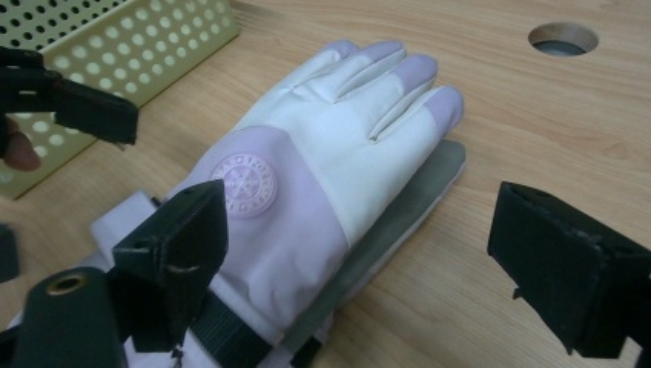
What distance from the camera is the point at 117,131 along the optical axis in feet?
0.599

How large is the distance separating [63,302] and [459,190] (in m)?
0.201

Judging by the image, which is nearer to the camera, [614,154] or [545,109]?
[614,154]

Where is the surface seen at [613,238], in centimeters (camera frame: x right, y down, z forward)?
(5.5, 1.0, 6.3)

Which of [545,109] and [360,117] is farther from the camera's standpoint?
[545,109]

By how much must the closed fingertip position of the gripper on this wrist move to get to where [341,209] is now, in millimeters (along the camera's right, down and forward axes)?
(-2, 4, 27)

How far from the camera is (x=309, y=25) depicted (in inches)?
14.09

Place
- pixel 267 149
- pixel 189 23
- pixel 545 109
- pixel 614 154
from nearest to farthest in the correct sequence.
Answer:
pixel 267 149 < pixel 614 154 < pixel 545 109 < pixel 189 23

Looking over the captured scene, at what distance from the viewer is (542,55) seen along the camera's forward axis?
270 millimetres

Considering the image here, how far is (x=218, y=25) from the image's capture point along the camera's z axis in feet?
1.126

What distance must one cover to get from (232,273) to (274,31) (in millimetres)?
309

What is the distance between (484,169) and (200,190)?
188 millimetres

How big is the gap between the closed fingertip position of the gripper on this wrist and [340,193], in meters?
0.030

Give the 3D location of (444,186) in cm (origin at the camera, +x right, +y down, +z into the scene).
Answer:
(7.0, 0.2, 19.4)

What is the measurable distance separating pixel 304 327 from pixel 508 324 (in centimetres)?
10.0

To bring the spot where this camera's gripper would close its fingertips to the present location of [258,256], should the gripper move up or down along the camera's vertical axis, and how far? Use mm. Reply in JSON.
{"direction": "down", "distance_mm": 22}

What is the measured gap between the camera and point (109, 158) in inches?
11.16

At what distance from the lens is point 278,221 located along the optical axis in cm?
13.7

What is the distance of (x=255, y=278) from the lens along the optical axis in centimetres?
12.5

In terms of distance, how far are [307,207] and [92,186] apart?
0.724 feet

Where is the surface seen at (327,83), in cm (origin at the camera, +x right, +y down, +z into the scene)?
(0.1, -5.1, 16.9)

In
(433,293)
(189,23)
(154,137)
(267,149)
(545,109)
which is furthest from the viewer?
(189,23)

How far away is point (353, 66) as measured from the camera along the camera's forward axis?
17.5 centimetres

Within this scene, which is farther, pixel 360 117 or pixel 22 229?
pixel 22 229

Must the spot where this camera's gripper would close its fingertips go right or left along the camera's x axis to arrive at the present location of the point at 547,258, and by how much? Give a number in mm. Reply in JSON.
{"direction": "right", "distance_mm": 40}

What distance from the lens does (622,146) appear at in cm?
20.8

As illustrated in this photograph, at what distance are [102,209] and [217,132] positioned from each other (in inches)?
4.11
